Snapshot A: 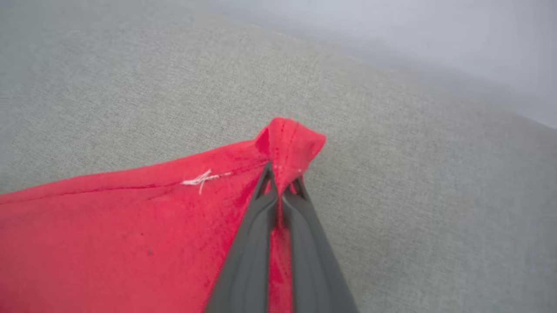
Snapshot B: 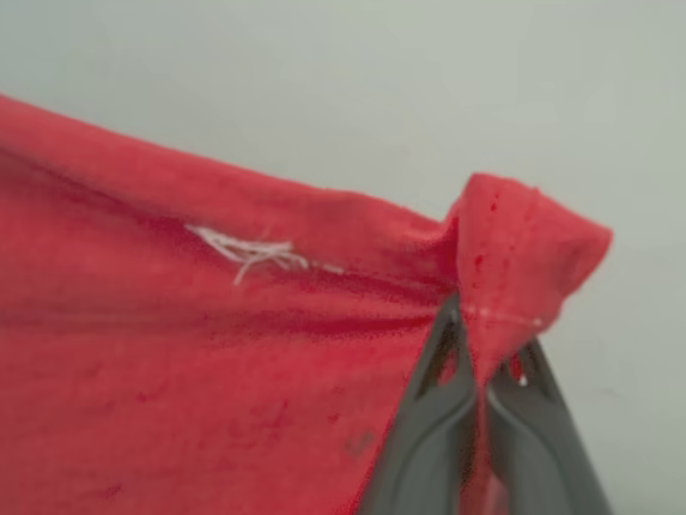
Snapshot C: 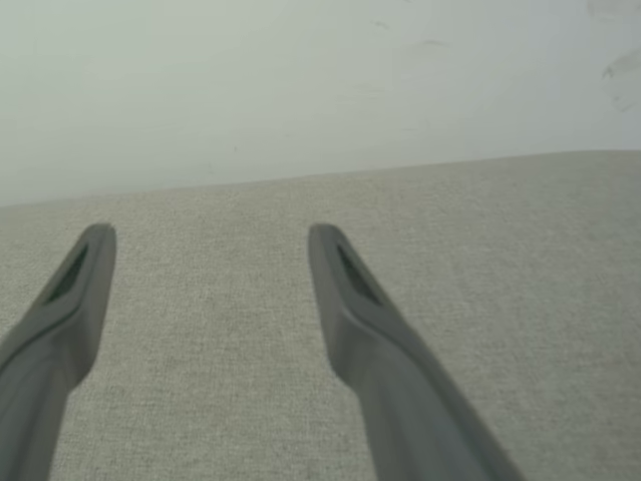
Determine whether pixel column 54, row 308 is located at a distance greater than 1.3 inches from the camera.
Yes.
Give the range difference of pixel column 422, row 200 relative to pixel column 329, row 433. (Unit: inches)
6.8 inches more distance.
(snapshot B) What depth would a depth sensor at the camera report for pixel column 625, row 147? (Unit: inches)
That's 17.1 inches.
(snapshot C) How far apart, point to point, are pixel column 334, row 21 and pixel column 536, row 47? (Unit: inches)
Estimated: 8.6 inches.
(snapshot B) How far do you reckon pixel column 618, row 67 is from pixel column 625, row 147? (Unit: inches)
My estimate is 2.5 inches.
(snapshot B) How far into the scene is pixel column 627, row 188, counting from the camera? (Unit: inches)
It's 17.5 inches away.
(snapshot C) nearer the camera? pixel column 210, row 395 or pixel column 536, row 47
Pixel column 210, row 395 is closer.
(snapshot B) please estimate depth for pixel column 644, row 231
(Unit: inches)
Looks like 17.8 inches.
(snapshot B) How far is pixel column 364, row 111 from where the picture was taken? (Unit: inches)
Pixel column 364, row 111 sits about 20.1 inches away.
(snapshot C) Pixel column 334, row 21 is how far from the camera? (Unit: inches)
Maybe 21.0 inches.
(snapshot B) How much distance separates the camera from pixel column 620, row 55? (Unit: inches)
The camera is 16.1 inches from pixel column 620, row 55.
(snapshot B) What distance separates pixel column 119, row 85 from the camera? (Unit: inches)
It's 23.7 inches away.
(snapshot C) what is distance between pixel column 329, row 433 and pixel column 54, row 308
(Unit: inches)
It's about 7.3 inches.
